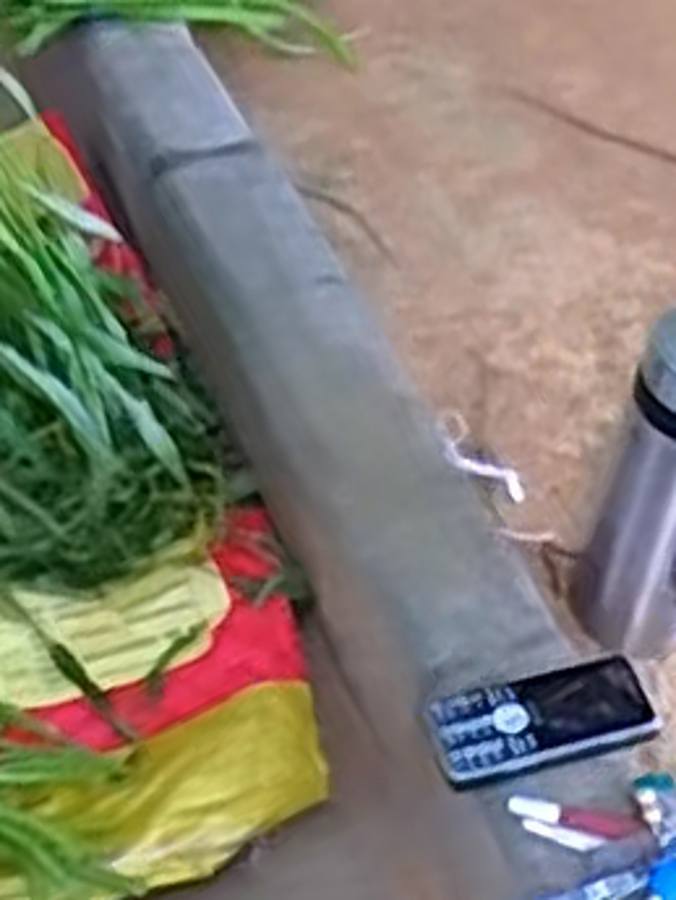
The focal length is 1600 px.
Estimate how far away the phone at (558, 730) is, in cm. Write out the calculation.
Edges: (436, 748), (647, 694)
Physical size parallel to the image plane ≈ 12.0 cm
Apparent size = √((647 − 436)² + (748 − 694)²) = 218 px
Depth = focal length × physical size ÷ apparent size = 1600 × 12.0 ÷ 218 = 88.1 cm
